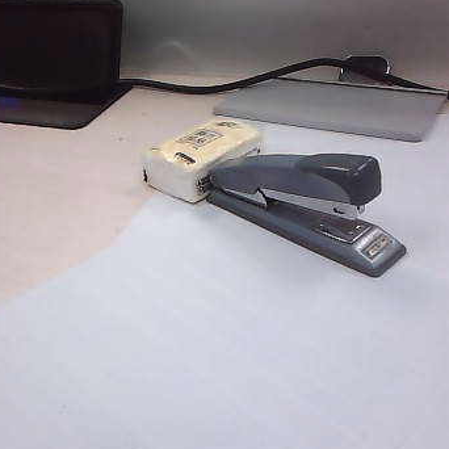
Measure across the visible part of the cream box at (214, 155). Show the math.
Real span ~ 8.9 cm
Edges: (152, 185), (260, 133)
Span in the image = sqrt((260 - 152)**2 + (185 - 133)**2) = 120 px
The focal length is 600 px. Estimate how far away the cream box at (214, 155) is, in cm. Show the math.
Distance = focal length * real span / span in the image = 600 * 8.9 / 120 = 44.5 cm
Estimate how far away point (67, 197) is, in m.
0.447
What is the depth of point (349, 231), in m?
0.355
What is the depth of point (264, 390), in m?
0.278
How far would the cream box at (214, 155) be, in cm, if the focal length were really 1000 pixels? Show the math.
Distance = focal length * real span / span in the image = 1000 * 8.9 / 120 = 74.2 cm
